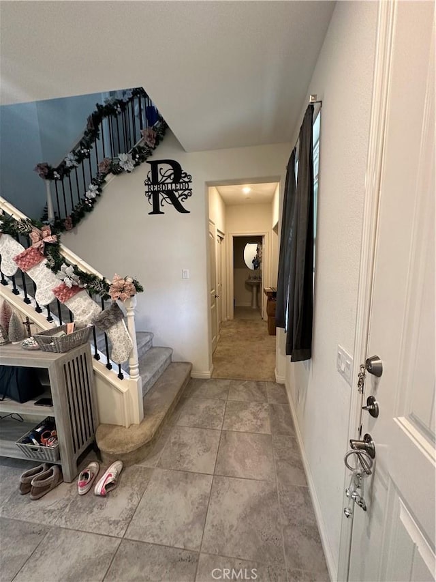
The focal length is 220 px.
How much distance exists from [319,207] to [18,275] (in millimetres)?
3141

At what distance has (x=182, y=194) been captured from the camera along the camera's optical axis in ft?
8.64

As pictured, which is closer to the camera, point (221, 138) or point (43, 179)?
point (221, 138)

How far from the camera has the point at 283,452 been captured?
175 cm

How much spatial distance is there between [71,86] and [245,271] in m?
5.94

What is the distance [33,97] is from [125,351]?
7.01ft

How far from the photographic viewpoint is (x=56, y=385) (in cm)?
144

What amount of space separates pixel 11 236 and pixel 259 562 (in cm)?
261

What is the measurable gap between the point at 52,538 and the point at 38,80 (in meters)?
2.86

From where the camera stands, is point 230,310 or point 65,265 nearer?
point 65,265

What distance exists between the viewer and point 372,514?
73 centimetres

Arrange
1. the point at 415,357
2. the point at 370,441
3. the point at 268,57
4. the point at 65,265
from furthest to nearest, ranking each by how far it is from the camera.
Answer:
the point at 65,265
the point at 268,57
the point at 370,441
the point at 415,357

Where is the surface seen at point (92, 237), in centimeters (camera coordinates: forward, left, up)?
(288, 161, 69)

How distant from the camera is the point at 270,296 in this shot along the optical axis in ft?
15.2

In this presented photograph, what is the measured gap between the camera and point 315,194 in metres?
1.50

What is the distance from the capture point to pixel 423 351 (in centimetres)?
49

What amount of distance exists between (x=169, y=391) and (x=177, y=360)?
2.08 feet

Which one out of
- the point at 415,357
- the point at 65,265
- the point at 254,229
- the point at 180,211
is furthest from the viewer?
the point at 254,229

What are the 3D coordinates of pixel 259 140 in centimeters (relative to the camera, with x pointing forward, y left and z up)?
(231, -43, 155)

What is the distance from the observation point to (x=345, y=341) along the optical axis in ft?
3.16

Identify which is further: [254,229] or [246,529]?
[254,229]

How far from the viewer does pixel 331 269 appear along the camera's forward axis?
3.72 feet

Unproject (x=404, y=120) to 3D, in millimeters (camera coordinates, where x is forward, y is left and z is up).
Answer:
(575, -479, 438)
